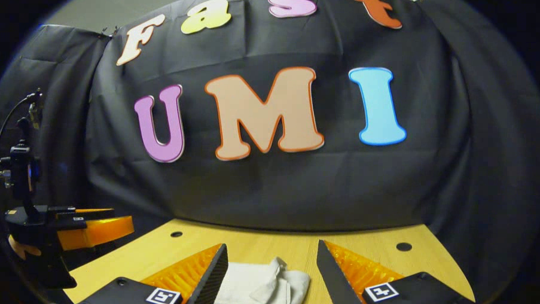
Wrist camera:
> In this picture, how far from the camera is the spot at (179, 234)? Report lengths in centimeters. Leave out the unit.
68.8
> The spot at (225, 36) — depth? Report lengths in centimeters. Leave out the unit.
63.9
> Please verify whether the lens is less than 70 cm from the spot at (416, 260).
Yes.
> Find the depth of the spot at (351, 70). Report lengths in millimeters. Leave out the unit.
591
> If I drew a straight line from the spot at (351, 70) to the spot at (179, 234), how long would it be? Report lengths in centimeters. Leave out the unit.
100.1
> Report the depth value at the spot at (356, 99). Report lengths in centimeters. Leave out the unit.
60.0
